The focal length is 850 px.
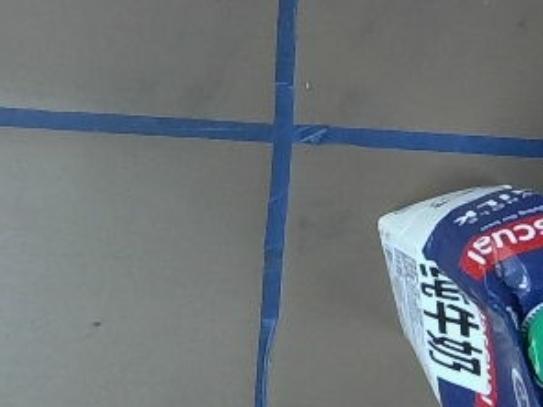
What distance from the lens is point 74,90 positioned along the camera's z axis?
44.3 centimetres

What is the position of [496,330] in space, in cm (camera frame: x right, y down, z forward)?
(7.6, 4.3, 28.5)

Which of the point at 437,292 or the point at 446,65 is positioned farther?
the point at 446,65

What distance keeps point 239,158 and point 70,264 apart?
0.345 feet

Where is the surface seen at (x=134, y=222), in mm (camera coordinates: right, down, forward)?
(-71, 10, 453)

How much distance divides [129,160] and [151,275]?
0.062 metres

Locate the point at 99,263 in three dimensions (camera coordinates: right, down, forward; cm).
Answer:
(-9.0, 3.1, 45.6)

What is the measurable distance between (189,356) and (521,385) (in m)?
0.225

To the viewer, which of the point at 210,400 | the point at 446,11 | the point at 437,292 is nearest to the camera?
the point at 437,292

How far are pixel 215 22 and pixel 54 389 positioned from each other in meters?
0.213

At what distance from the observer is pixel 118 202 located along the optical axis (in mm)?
451

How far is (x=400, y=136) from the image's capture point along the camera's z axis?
0.444m

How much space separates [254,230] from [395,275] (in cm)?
8.2

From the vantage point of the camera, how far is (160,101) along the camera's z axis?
1.455 feet

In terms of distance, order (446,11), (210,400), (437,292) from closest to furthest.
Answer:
(437,292) → (446,11) → (210,400)

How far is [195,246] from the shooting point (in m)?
0.454

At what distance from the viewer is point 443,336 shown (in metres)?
0.343

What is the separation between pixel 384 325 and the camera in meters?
0.459

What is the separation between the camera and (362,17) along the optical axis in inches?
17.17

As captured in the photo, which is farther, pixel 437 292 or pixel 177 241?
pixel 177 241

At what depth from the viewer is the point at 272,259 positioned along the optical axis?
454 mm

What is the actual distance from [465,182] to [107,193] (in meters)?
0.188
